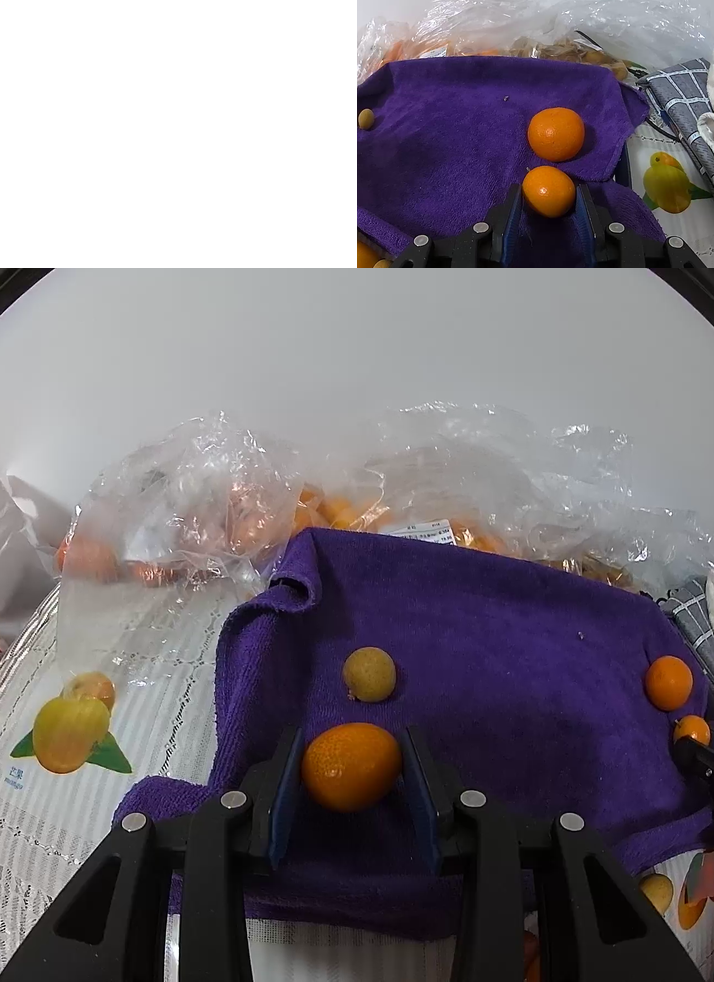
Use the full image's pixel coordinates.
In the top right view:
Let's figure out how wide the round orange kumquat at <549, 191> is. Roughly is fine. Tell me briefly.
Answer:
34 mm
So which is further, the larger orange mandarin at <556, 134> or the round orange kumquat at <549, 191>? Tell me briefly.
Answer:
The larger orange mandarin, by depth.
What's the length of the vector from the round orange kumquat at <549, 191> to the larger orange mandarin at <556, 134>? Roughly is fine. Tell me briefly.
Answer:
Around 43 mm, point to point.
